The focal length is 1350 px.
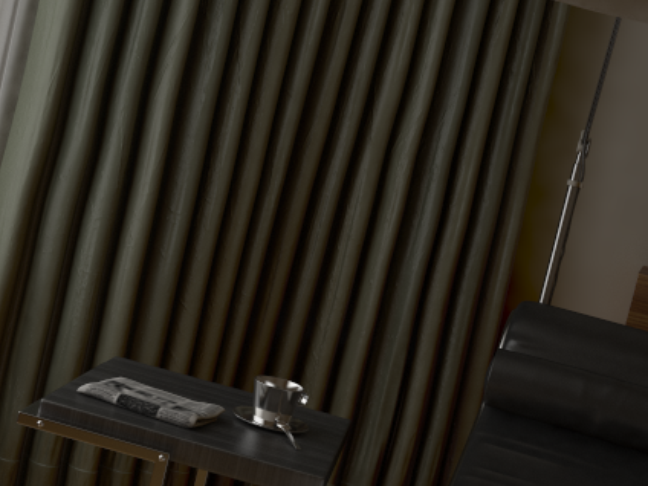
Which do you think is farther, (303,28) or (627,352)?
(303,28)

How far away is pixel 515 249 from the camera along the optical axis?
3919mm

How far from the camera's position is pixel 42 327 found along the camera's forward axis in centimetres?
329

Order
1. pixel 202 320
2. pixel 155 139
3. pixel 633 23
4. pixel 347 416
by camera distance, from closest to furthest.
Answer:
pixel 155 139 < pixel 202 320 < pixel 347 416 < pixel 633 23

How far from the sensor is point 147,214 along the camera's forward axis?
3.31 metres

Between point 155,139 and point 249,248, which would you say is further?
point 249,248

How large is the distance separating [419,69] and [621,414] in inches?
48.2

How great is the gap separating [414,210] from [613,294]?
71 centimetres

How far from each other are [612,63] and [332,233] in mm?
1016

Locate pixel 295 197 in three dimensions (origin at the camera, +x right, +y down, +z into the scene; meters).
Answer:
(-0.08, -0.12, 3.61)

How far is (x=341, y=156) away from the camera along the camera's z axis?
3654 mm

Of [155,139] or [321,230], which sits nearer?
[155,139]

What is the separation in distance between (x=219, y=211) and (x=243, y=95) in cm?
30

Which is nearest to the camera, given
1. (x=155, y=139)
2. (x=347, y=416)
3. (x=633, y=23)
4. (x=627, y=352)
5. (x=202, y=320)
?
(x=627, y=352)

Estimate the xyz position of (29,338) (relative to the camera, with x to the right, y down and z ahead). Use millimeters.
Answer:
(-723, 234, 3292)

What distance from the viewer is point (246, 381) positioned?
12.1 feet

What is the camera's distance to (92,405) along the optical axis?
240 cm

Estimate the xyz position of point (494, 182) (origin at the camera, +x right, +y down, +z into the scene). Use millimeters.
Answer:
(480, -172, 3845)

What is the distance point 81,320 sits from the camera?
3296 millimetres

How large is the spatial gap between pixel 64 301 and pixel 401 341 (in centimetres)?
99

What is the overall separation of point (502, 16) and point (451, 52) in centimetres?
18

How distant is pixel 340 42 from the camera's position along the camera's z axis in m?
3.56

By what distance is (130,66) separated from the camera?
324 cm
